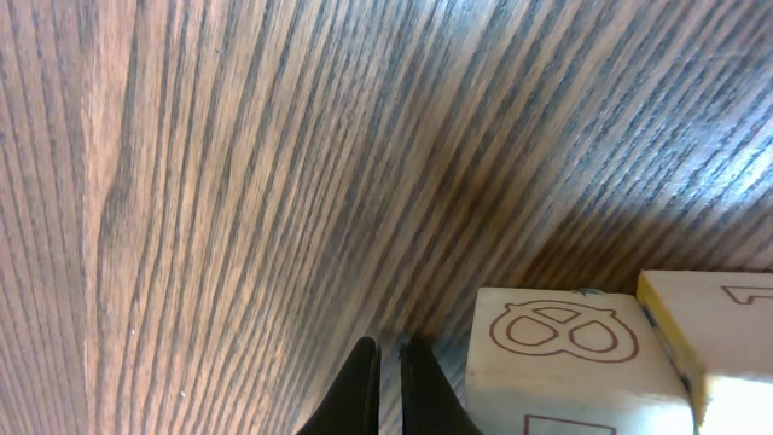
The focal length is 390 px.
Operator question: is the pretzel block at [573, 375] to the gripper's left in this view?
no
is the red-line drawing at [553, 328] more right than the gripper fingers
yes
